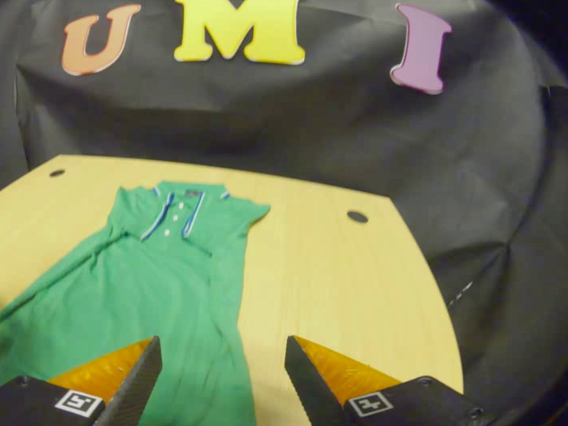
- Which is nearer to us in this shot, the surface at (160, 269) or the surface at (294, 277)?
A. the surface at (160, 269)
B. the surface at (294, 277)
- A
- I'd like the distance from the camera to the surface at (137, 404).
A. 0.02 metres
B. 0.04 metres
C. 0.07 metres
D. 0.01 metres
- C
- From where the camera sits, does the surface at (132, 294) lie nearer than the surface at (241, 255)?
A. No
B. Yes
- B
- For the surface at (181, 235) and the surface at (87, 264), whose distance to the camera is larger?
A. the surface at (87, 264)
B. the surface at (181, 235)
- B
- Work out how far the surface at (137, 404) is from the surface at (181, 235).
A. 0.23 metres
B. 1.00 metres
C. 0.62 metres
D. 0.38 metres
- D
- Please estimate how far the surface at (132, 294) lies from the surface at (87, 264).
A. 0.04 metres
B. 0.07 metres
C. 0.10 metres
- C
